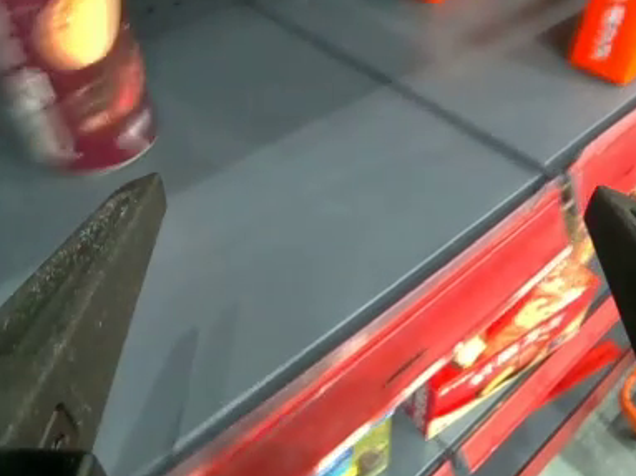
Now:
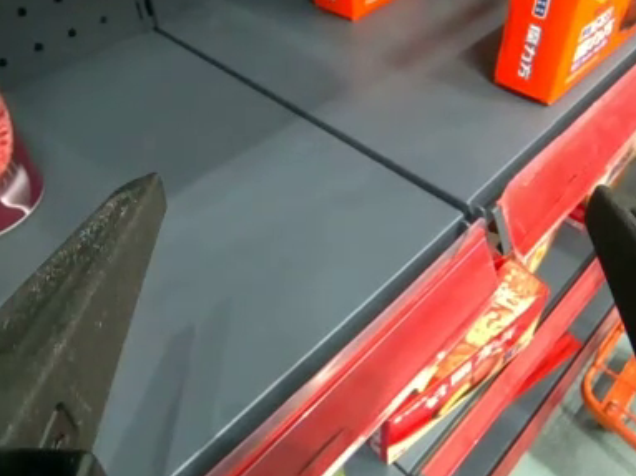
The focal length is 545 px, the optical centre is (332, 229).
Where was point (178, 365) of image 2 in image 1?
[284, 278]
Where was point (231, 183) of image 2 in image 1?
[327, 134]
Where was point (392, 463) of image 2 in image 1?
[433, 437]
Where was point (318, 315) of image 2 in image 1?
[407, 247]
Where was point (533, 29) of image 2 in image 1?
[615, 10]
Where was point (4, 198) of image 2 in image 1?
[132, 130]
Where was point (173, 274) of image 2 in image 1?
[277, 205]
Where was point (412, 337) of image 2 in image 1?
[488, 278]
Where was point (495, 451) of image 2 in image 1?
[528, 448]
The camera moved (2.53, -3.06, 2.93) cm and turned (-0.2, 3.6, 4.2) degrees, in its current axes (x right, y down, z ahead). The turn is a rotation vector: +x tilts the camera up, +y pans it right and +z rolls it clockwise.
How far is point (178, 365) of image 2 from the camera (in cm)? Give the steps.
In image 1: (284, 278)
Lens distortion: small
Corrected for the turn = (284, 278) rotated by (0.2, -3.6, -4.2) degrees = (253, 281)
Disparity in y = 281 - 365 = -84 px
Pixels from centre = 281 - 229 = 52 px
Depth = (focal length · move down - pixels from centre · move ahead) / disparity = (545 · (-3.06) - 52 · 2.93) / (-84) = (-1667.7 - 152.36) / (-84) = -1820.06 / (-84) = 21.7 cm
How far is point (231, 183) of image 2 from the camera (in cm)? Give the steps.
In image 1: (327, 134)
Lens distortion: small
Corrected for the turn = (327, 134) rotated by (0.2, -3.6, -4.2) degrees = (286, 134)
Disparity in x = 286 - 231 = 55 px
Pixels from centre = 286 - 332 = -46 px
Depth = (focal length · move right - pixels from centre · move ahead) / disparity = (545 · 2.53 - (-46) · 2.93) / 55 = (1378.85 - (-134.78)) / 55 = 1513.63 / 55 = 27.5 cm
